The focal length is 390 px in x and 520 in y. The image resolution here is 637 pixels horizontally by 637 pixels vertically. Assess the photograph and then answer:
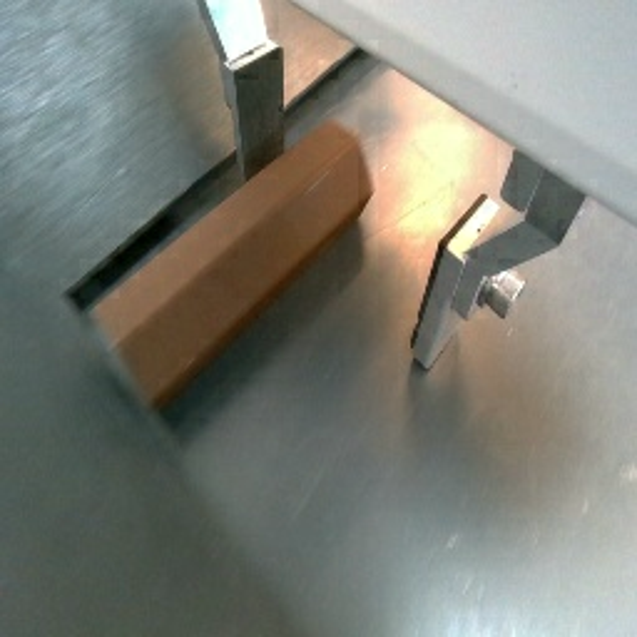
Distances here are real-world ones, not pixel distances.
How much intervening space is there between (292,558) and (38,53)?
16.8 cm

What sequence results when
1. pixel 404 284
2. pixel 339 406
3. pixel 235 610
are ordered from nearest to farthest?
pixel 235 610 → pixel 339 406 → pixel 404 284

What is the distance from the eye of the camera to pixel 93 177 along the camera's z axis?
0.155 meters

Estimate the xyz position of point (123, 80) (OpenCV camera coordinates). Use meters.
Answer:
(-0.079, -0.076, 0.163)

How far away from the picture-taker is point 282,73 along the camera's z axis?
15.7 cm

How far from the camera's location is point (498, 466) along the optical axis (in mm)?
111

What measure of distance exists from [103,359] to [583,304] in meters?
0.168

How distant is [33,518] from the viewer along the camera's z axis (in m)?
0.078

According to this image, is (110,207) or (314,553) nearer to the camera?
(314,553)

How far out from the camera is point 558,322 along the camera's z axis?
13.3 cm

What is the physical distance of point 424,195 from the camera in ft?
0.557

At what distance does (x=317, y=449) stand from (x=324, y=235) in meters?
0.058

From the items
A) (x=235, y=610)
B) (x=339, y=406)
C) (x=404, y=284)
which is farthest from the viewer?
(x=404, y=284)

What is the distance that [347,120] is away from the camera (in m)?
0.203

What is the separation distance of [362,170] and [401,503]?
0.296 ft

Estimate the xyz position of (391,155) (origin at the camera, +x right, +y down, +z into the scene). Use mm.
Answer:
(39, -59, 186)

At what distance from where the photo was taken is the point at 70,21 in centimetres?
15.6

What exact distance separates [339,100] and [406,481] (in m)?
0.162

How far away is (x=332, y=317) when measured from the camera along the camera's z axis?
14.3 centimetres

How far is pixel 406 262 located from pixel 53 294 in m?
0.135

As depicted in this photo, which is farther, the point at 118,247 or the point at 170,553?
the point at 118,247

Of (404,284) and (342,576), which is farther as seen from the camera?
(404,284)

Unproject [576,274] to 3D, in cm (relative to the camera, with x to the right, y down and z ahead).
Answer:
(9.7, -1.3, 14.1)
